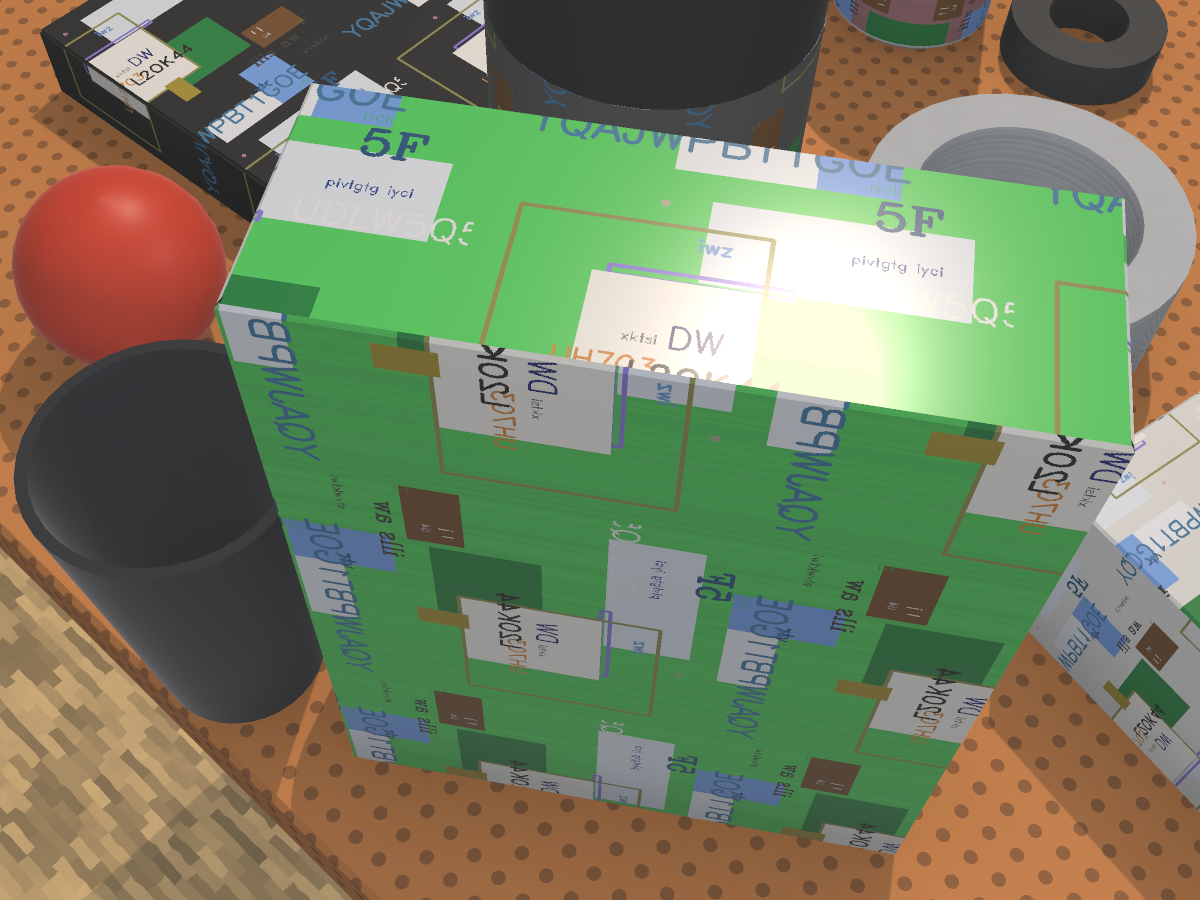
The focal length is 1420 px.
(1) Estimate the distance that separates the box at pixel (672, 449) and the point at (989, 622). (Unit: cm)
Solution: approximately 7.9 centimetres
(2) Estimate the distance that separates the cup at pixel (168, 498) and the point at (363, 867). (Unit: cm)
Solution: approximately 11.6 centimetres
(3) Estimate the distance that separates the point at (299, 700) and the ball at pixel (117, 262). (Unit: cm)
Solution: approximately 14.5 centimetres
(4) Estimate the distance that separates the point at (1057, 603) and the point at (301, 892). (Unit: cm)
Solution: approximately 102.9 centimetres
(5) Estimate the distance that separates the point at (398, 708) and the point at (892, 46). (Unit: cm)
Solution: approximately 36.2 centimetres
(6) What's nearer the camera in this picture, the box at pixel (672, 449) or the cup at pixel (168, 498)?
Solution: the box
